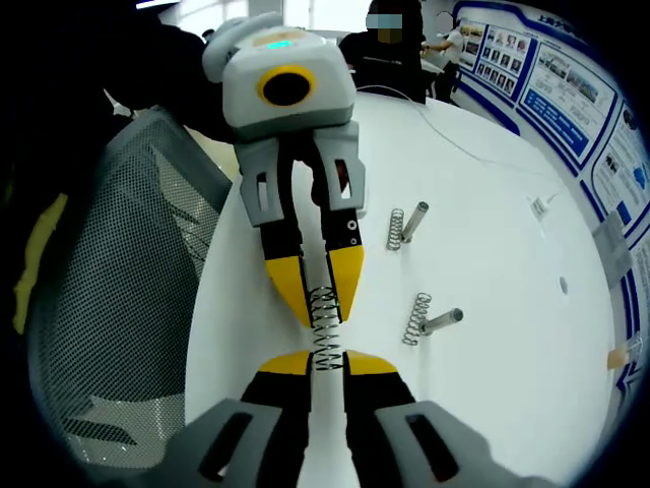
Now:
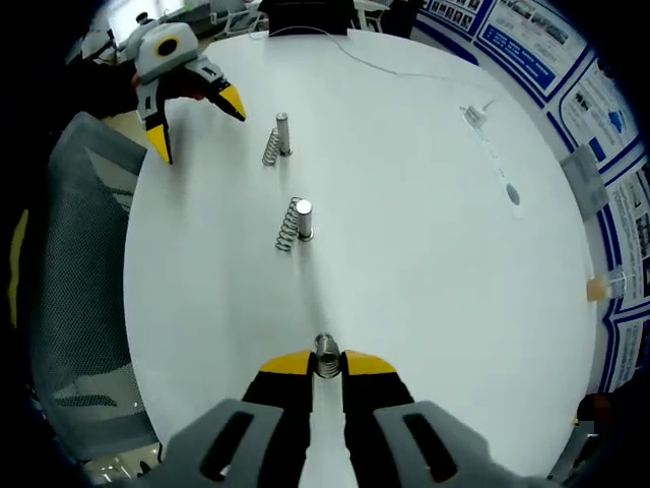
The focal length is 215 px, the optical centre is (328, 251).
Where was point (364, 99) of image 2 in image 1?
[460, 187]
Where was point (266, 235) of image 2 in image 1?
[390, 326]
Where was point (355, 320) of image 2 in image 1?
[454, 405]
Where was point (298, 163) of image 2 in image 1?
[417, 252]
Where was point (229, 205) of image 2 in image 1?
hidden
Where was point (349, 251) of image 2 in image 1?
[458, 346]
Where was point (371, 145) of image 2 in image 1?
[472, 242]
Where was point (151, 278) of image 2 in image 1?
[238, 345]
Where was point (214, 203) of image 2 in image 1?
hidden
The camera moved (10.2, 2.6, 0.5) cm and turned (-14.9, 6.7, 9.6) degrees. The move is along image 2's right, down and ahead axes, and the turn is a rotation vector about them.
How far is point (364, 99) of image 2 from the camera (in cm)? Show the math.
Same point in image 1: (460, 187)
Lens distortion: too large to triangulate
Depth: about 27.4 cm
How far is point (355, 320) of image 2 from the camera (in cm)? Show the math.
Same point in image 1: (454, 405)
Lens distortion: too large to triangulate
Depth: about 18.7 cm
